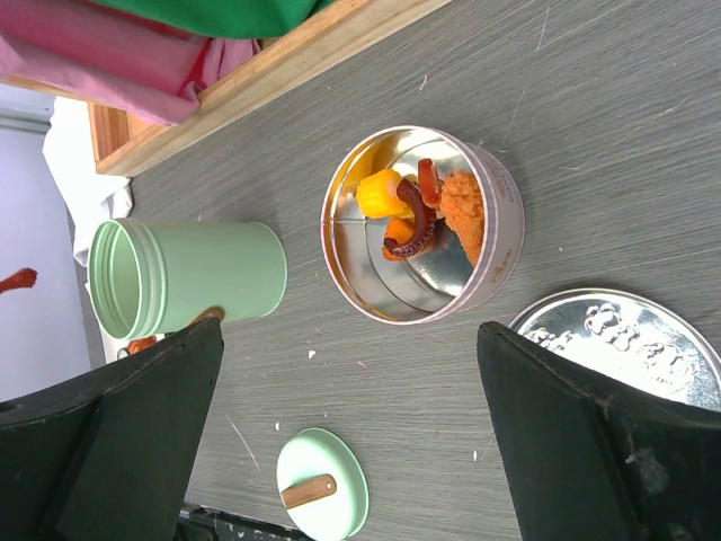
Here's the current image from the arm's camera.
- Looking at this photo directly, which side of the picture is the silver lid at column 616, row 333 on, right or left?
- right
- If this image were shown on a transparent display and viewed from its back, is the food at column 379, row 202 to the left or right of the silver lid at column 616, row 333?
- right
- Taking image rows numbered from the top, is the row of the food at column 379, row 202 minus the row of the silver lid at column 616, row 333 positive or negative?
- negative
